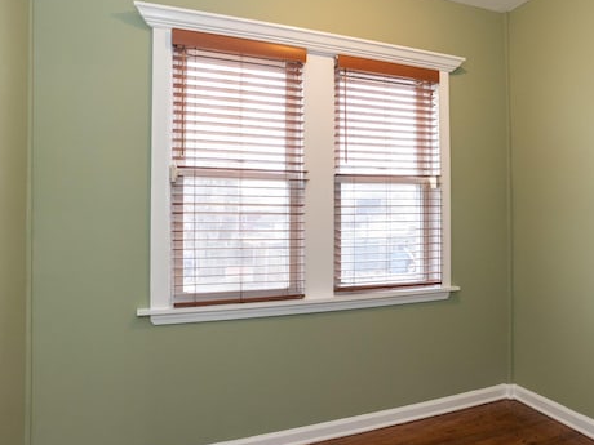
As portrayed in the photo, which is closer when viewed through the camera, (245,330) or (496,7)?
(245,330)

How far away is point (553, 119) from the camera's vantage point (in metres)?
2.35

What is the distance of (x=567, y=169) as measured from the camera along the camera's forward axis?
227cm

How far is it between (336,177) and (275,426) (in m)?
1.42

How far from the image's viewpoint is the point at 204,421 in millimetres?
1999

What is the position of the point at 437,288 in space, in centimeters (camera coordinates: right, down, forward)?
(90, 42, 243)

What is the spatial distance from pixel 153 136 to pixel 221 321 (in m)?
1.00

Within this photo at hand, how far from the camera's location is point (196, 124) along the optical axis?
1.97 metres

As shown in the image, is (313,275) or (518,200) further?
(518,200)

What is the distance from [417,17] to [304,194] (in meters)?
1.39

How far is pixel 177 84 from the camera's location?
1.94 m

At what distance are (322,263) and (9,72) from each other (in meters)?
1.66

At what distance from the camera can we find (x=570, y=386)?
228 centimetres

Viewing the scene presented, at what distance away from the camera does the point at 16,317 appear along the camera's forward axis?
1661mm

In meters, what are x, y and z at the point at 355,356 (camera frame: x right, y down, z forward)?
(0.35, 0.79, 2.27)

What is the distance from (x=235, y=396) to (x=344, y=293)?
0.81m

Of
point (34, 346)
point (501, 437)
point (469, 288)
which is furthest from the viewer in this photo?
point (469, 288)

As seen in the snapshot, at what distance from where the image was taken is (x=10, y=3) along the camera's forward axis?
1571mm

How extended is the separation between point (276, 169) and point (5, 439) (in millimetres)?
1644

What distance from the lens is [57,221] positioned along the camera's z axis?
1808 millimetres

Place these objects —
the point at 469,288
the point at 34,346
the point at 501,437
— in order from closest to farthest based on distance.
1. the point at 34,346
2. the point at 501,437
3. the point at 469,288

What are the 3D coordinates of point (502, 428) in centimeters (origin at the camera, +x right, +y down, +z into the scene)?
(122, 122, 226)

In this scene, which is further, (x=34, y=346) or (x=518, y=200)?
(x=518, y=200)
